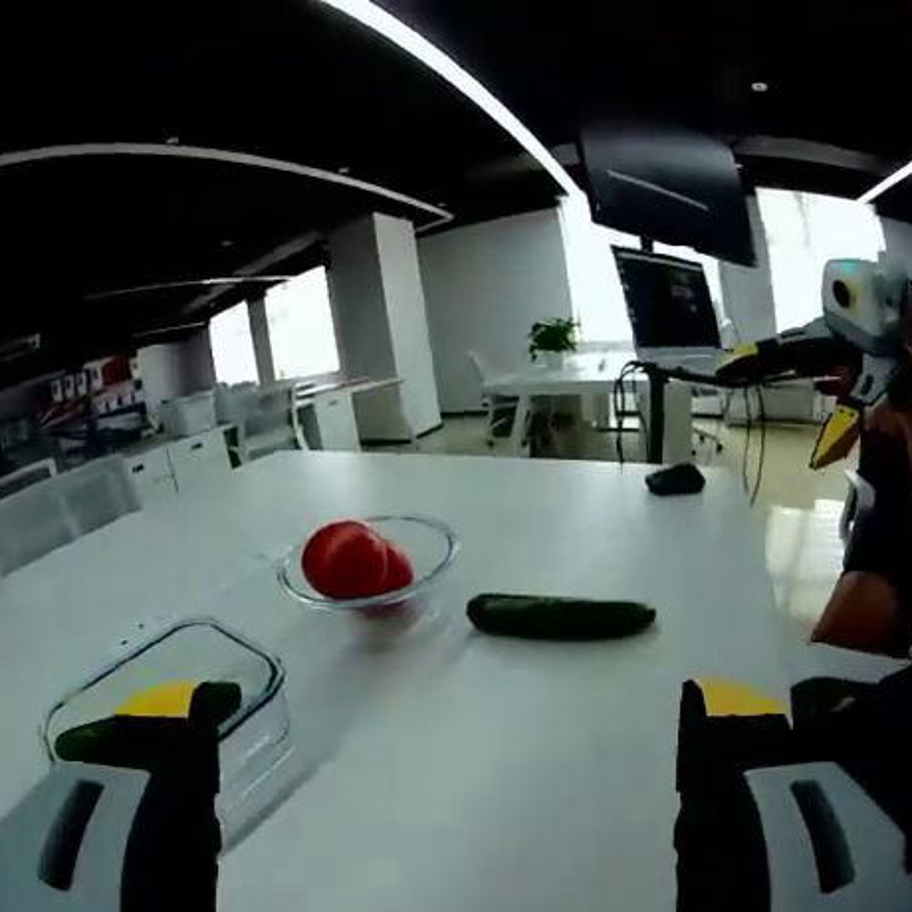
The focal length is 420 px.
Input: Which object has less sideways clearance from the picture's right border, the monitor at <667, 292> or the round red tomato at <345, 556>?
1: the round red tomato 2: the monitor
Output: 2
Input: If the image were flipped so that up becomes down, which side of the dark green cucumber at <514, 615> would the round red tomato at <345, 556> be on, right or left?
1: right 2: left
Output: 2
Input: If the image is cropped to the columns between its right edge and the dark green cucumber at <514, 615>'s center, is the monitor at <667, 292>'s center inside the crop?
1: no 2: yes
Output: 2
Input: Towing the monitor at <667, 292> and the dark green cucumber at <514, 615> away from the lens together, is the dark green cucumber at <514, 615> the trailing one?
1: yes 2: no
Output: 1
